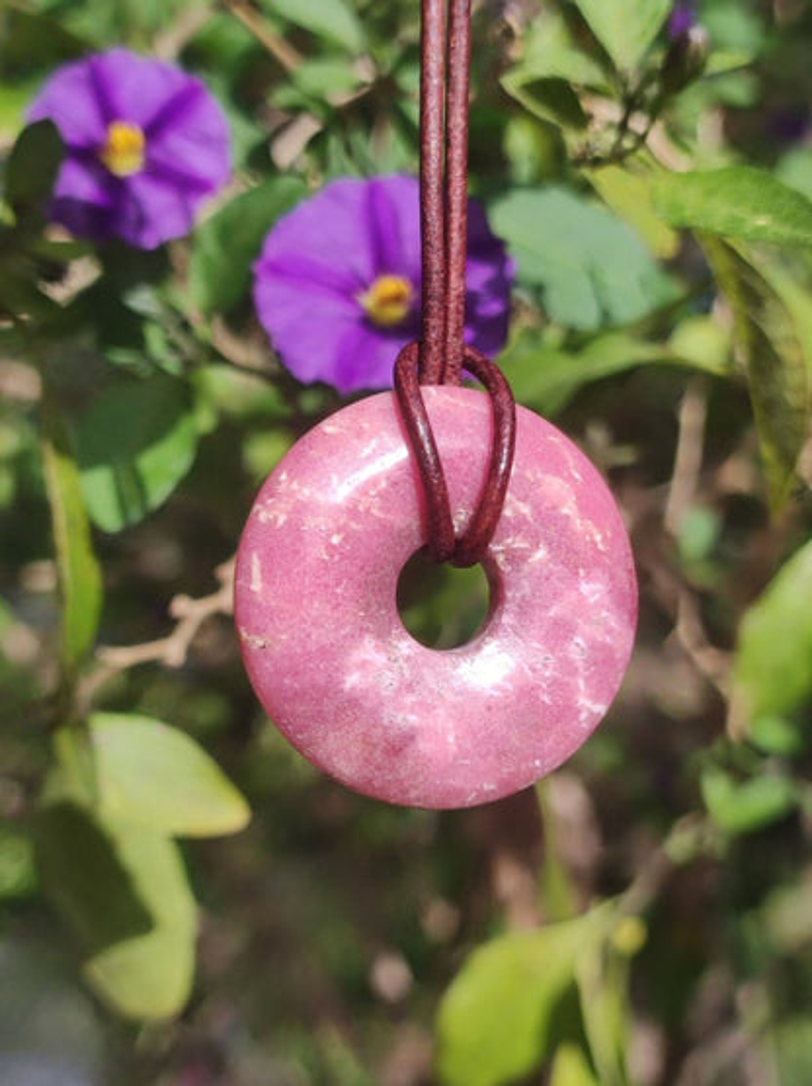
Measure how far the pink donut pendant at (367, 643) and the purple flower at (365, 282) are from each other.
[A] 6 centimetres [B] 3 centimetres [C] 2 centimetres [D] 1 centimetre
[A]
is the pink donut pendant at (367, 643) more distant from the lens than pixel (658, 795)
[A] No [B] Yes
[A]
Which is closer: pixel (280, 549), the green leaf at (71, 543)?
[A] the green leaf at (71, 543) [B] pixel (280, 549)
[B]
